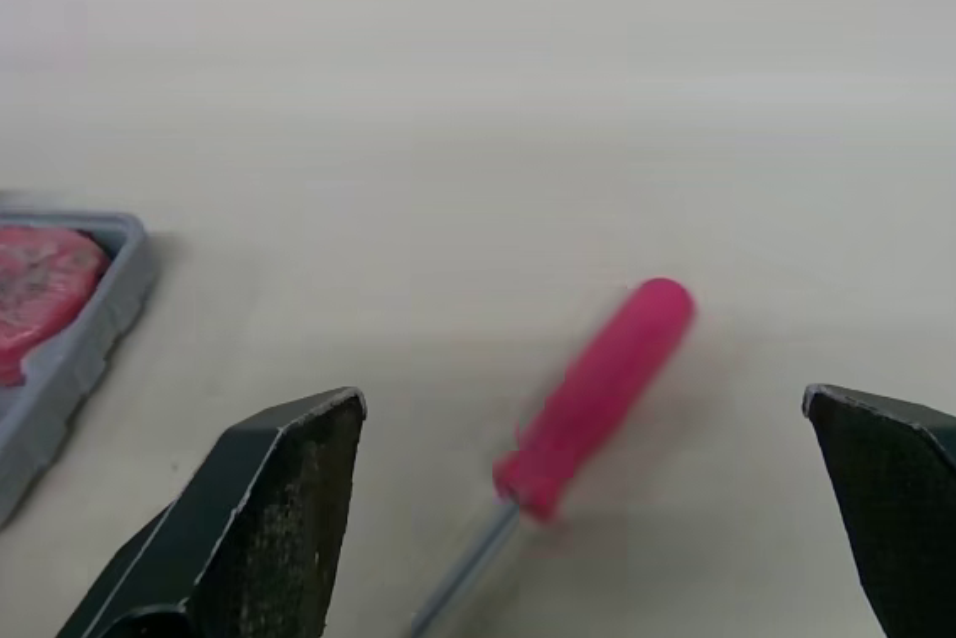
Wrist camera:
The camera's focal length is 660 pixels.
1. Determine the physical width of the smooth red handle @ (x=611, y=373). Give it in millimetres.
20
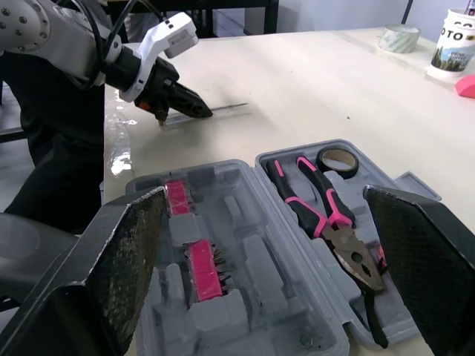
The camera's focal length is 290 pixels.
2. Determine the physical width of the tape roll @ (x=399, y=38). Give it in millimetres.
72
